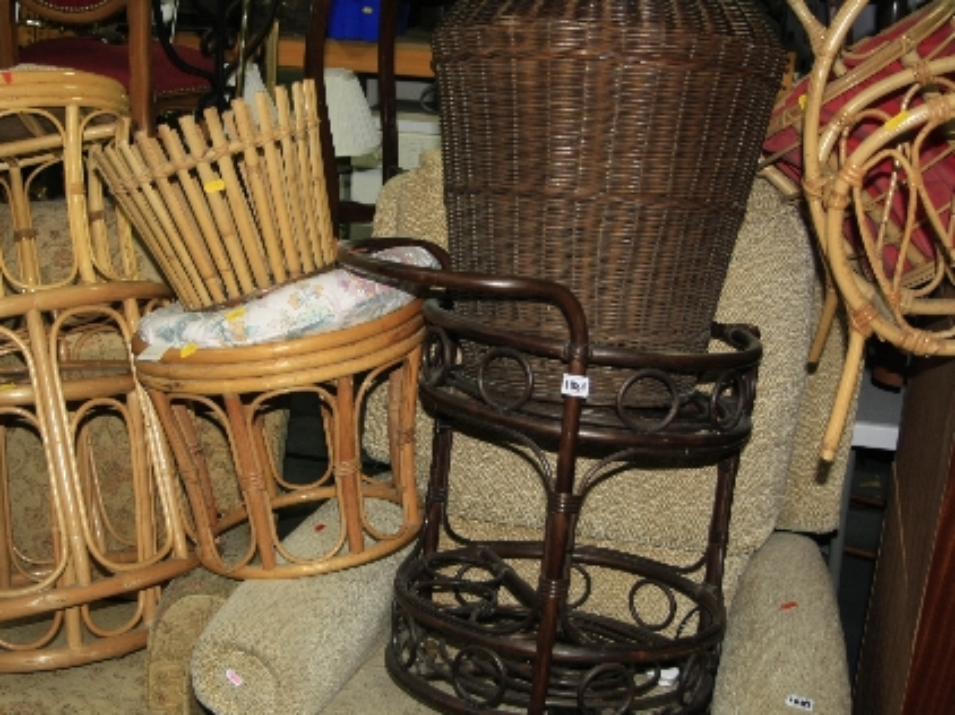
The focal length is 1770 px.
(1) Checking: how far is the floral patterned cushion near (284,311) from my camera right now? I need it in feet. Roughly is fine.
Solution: Roughly 7 feet.
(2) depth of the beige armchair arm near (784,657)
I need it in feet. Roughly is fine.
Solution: Roughly 7 feet.
